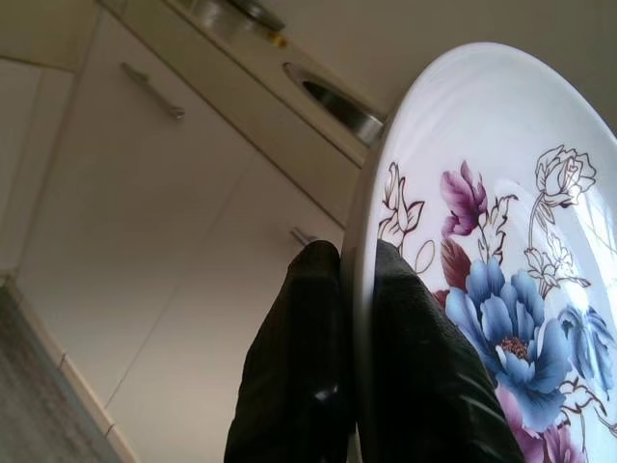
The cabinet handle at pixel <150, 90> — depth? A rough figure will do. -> about 65 centimetres
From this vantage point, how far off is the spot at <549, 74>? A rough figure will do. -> about 14 centimetres
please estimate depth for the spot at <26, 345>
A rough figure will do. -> about 89 centimetres
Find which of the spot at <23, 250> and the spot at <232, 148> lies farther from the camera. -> the spot at <23, 250>
